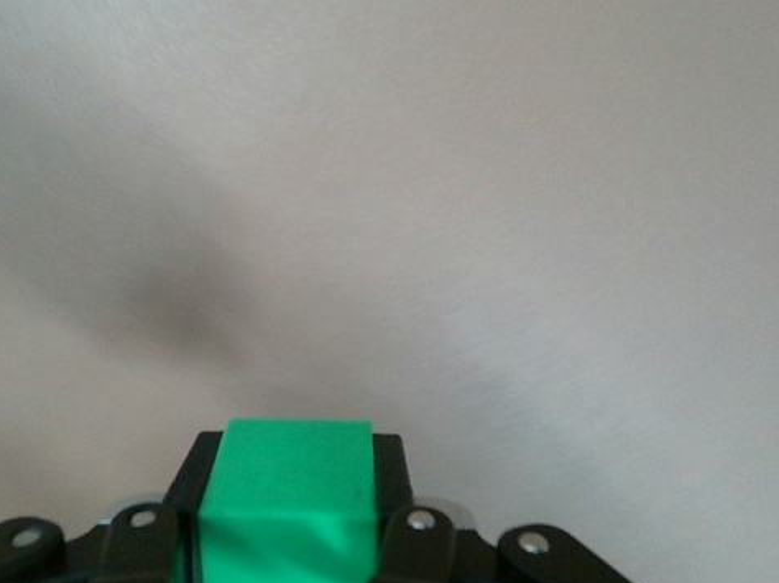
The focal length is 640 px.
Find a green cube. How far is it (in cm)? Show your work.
Pixel: (288, 519)
Endpoints: (201, 532), (377, 532)
Size in the image = 377 - 201 = 176 px
True size ≈ 3.3 cm
Distance = focal length · true size / size in the image = 640 · 3.3 / 176 = 12.0 cm
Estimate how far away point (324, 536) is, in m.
0.122
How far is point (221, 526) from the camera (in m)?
0.120
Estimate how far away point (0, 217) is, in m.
0.214
